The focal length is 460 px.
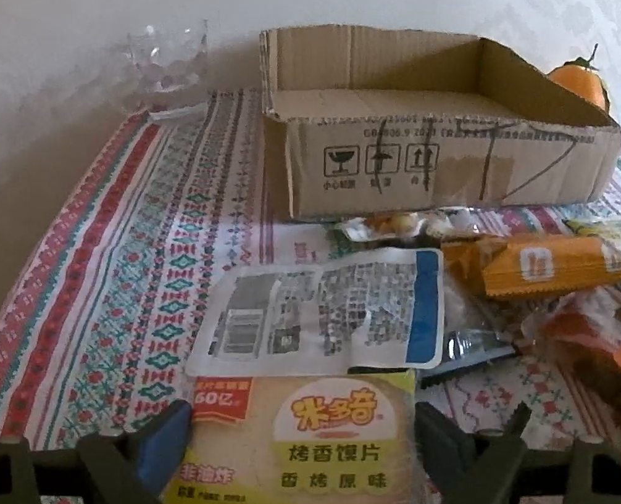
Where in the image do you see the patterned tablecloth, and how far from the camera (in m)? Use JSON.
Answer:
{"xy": [105, 287], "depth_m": 0.242}

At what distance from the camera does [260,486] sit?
0.121m

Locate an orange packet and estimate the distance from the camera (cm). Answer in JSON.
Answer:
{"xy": [543, 272], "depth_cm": 18.2}

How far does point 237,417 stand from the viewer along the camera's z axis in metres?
0.140

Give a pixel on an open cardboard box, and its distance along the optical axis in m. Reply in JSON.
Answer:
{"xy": [432, 176], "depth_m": 0.274}

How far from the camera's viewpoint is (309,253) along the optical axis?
0.862 ft

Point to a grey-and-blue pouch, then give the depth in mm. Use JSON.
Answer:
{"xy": [327, 318], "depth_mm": 202}

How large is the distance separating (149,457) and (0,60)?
0.545 meters

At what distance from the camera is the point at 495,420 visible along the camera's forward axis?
0.173 m

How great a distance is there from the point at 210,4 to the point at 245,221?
11.32 inches

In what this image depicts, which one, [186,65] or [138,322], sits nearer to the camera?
[138,322]

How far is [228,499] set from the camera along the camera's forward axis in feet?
0.384

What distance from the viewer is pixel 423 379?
18.5 cm

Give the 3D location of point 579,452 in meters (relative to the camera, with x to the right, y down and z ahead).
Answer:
(0.054, 0.038, 0.073)

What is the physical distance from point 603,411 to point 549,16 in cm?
47.5

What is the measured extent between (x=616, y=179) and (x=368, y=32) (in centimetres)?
29.0

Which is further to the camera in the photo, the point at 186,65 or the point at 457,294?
the point at 186,65

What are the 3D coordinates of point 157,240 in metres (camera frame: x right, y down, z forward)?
(-0.092, -0.008, 0.268)

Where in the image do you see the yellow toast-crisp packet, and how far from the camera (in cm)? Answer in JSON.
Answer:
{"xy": [308, 454], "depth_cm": 12.8}

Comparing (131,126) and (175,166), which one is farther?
(131,126)

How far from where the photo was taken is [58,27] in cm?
41.7

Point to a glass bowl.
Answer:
[170, 65]

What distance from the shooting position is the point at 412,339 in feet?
0.597
